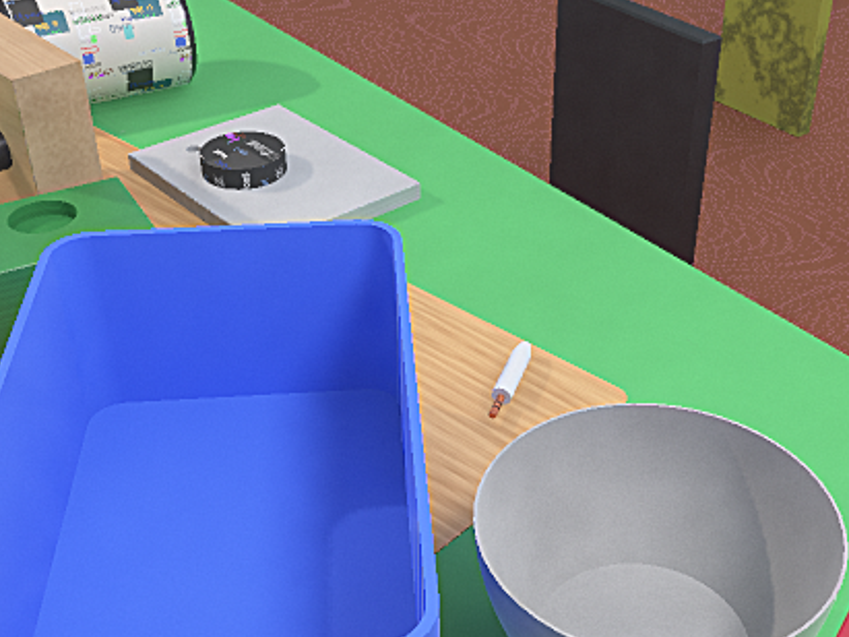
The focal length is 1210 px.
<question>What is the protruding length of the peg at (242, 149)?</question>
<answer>1.2 cm</answer>
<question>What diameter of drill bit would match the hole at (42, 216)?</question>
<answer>3.1 cm</answer>
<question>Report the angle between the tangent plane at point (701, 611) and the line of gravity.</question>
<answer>90°</answer>
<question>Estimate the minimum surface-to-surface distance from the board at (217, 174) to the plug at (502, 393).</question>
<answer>14.3 cm</answer>
